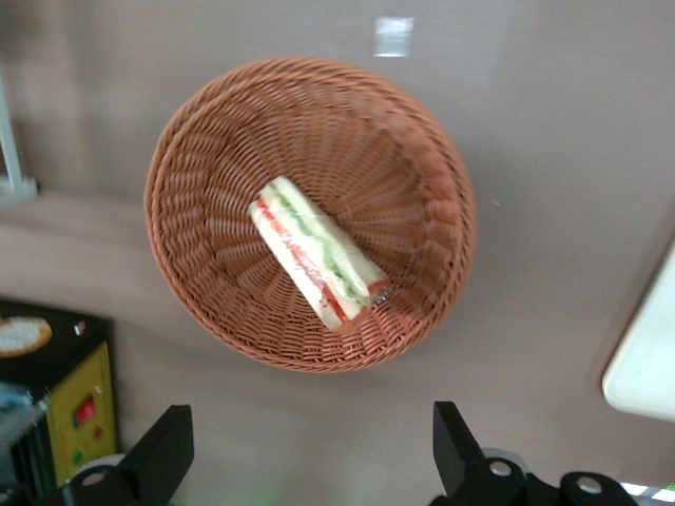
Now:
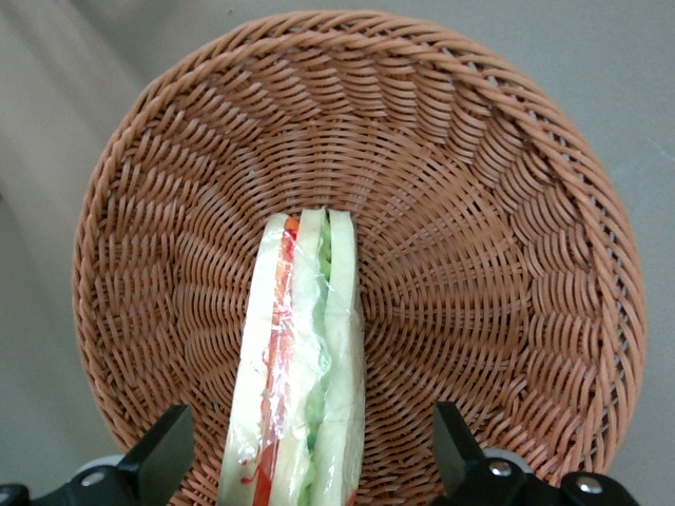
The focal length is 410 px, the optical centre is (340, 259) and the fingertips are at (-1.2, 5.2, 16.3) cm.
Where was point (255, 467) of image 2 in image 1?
[325, 299]
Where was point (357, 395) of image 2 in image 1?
[344, 245]
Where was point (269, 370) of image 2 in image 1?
[302, 265]
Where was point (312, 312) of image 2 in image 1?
[299, 229]
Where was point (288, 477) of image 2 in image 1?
[338, 291]
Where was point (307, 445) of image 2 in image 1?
[336, 276]
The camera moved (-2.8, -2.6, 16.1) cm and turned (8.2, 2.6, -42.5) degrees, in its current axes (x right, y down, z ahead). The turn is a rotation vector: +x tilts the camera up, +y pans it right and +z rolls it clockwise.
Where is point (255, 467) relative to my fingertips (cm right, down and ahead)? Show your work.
Match in image 1: (325, 299)
Lens distortion: small
With the camera's turn undone = (325, 299) rotated by (-8.2, -2.6, 42.5) degrees = (263, 326)
Shift in y = 326 - 467 = -141 px
Pixels from centre = 326 - 259 = 67 px
Depth = (focal length × move down - pixels from centre × move ahead) / shift = (410 × (-2.6) - 67 × 16.1) / (-141) = (-1066 - 1078.7) / (-141) = -2144.7 / (-141) = 15.2 cm
Right of the camera = (x - centre x) × depth / focal length = (255 - 340) × 15.2 / 410 = -3.2 cm
Down from the camera = (y - centre y) × depth / focal length = (467 - 259) × 15.2 / 410 = 7.7 cm
Offset = (right, down, depth) - fingertips = (-3.2, 7.7, 15.2) - (-1.2, 5.2, 16.3) = (-2.0, 2.5, -1.1) cm
Would closing now pinch that exact spot? no
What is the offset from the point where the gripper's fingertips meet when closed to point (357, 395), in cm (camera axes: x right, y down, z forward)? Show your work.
Match in image 1: (344, 245)
Lens distortion: small
With the camera's turn undone = (344, 245) rotated by (-8.2, -2.6, 42.5) degrees = (315, 298)
Shift in y = 298 - 395 = -97 px
Pixels from centre = 298 - 259 = 39 px
Depth = (focal length × move down - pixels from centre × move ahead) / shift = (410 × (-2.6) - 39 × 16.1) / (-97) = (-1066 - 627.9) / (-97) = -1693.9 / (-97) = 17.5 cm
Right of the camera = (x - centre x) × depth / focal length = (357 - 340) × 17.5 / 410 = 0.7 cm
Down from the camera = (y - centre y) × depth / focal length = (395 - 259) × 17.5 / 410 = 5.8 cm
Offset = (right, down, depth) - fingertips = (0.7, 5.8, 17.5) - (-1.2, 5.2, 16.3) = (1.9, 0.6, 1.2) cm
Would closing now pinch that exact spot? maybe
